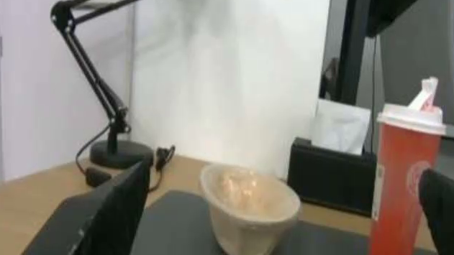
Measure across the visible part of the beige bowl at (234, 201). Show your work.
Real size ≈ 14.2 cm
Edge pixels: (200, 175), (280, 238)
Apparent size = √((280 − 200)² + (238 − 175)²) = 102 px
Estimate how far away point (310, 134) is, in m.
0.916
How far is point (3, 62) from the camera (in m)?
1.026
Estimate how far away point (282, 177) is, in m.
0.941
